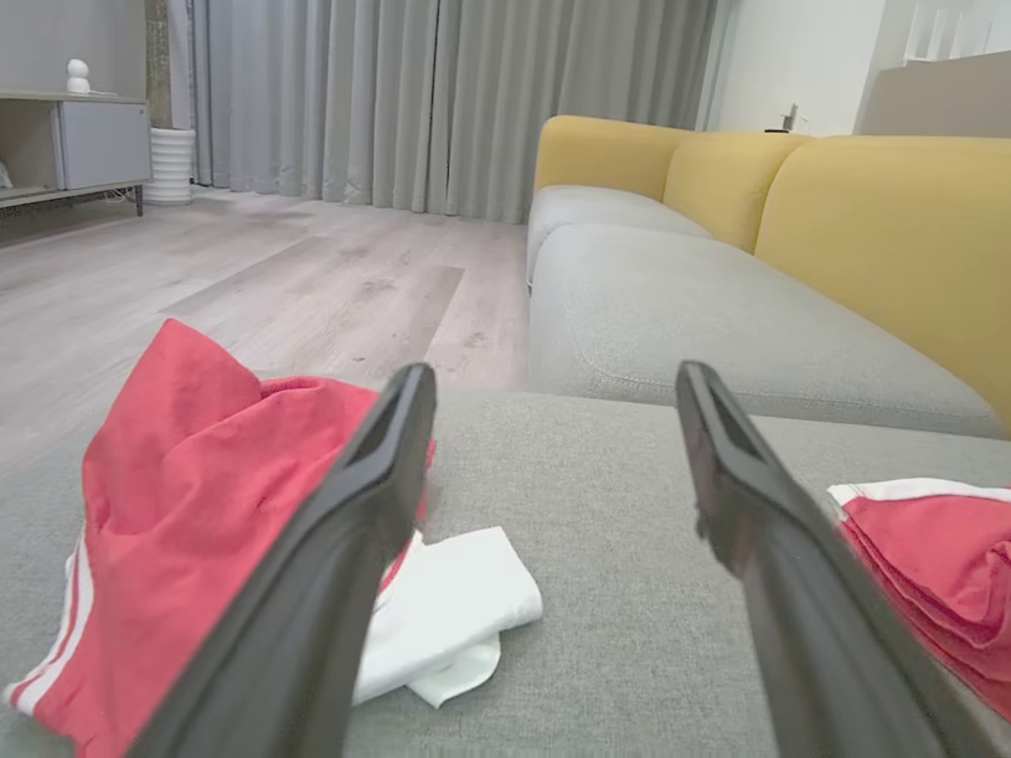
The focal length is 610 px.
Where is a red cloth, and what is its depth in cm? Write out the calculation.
Position in the image: (215, 445)
Endpoints: (31, 715), (257, 380)
Size in pixels = sqrt((257 - 31)**2 + (715 - 380)**2) = 404 px
Actual size ~ 16.5 cm
Depth = focal length * actual size / size in pixels = 610 * 16.5 / 404 = 24.9 cm
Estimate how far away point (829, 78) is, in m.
2.05
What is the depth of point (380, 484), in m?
0.08
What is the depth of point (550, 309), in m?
1.03
